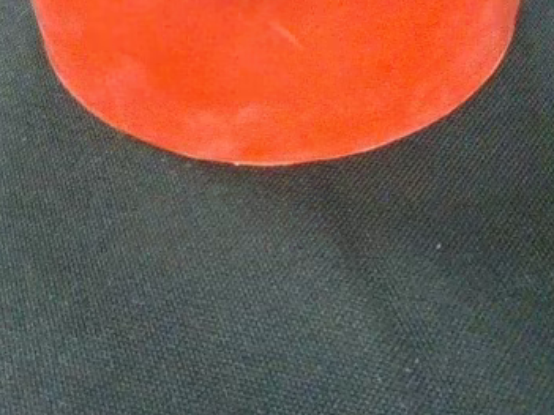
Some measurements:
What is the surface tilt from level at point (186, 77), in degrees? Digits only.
89
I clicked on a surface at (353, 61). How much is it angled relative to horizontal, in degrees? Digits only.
89
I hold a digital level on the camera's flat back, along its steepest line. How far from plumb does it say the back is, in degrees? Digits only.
52
